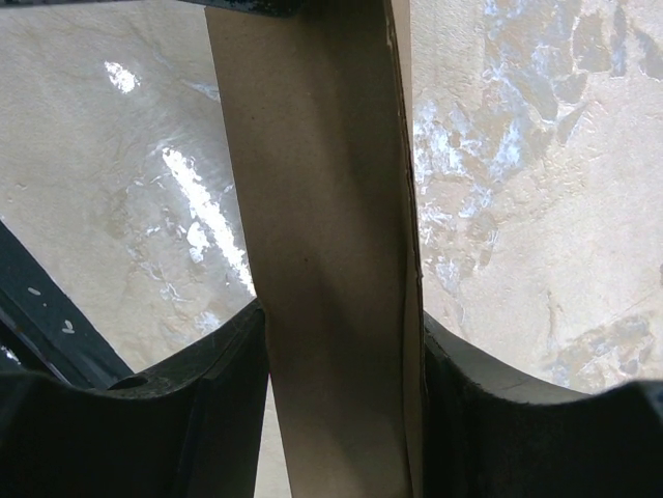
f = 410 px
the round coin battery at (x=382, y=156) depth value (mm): can't see any round coin battery
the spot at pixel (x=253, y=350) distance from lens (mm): 104
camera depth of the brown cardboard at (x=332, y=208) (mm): 108
